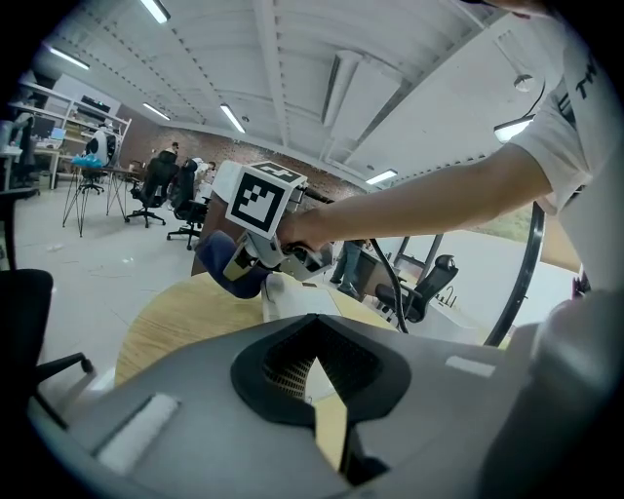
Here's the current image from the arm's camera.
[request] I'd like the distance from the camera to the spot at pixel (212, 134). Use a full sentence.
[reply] The spot at pixel (212, 134) appears at a camera distance of 343 centimetres.
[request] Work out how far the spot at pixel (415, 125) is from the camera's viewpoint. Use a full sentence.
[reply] From the lens, the spot at pixel (415, 125) is about 158 centimetres away.
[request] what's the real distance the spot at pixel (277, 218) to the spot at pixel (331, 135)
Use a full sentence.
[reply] Between the spot at pixel (277, 218) and the spot at pixel (331, 135), the distance is 305 centimetres.
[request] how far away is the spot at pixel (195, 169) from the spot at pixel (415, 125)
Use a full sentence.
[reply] The actual distance between the spot at pixel (415, 125) and the spot at pixel (195, 169) is close to 326 centimetres.
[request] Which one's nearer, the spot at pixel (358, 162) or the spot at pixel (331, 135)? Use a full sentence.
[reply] Of the spot at pixel (358, 162) and the spot at pixel (331, 135), nearest the camera position is the spot at pixel (331, 135).
